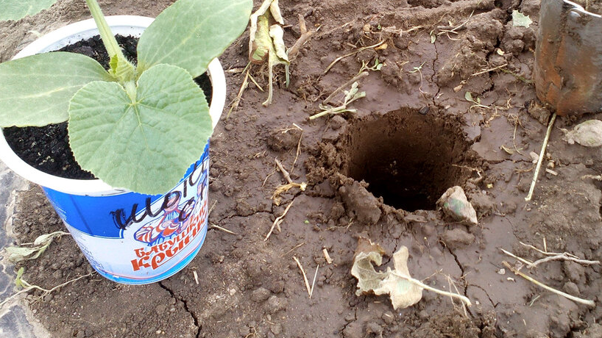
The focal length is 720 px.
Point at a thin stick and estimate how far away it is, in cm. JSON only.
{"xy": [551, 258], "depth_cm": 35.5}
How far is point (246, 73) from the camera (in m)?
0.425
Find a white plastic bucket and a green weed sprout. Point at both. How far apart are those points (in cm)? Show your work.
White plastic bucket: pixel (124, 214), depth ≈ 29.6 cm
Green weed sprout: pixel (78, 87), depth ≈ 29.5 cm
Difference across the image ≈ 5.5 cm
Depth difference = 29.6 − 29.5 = 0.1 cm
Straight-line distance = √(difference across the image² + depth difference²) = √(5.5² + 0.1²) = 5.5 cm
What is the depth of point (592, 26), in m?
0.351
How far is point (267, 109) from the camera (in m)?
0.413
